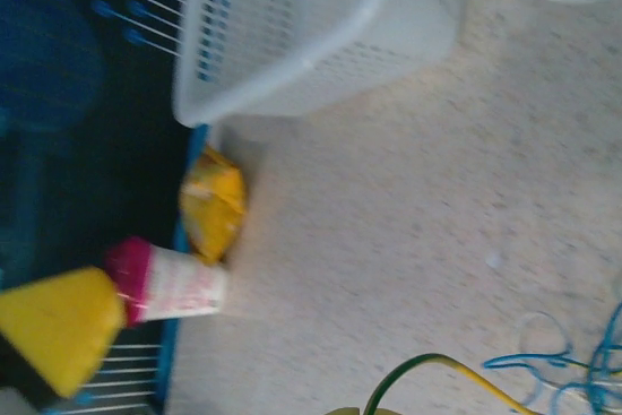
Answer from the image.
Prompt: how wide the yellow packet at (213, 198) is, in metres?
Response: Around 0.081 m.

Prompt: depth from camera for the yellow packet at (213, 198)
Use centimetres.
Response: Around 46.7 cm.

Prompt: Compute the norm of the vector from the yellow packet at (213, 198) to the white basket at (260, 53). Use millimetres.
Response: Around 152 mm.

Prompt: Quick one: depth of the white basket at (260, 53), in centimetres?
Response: Around 42.7 cm.

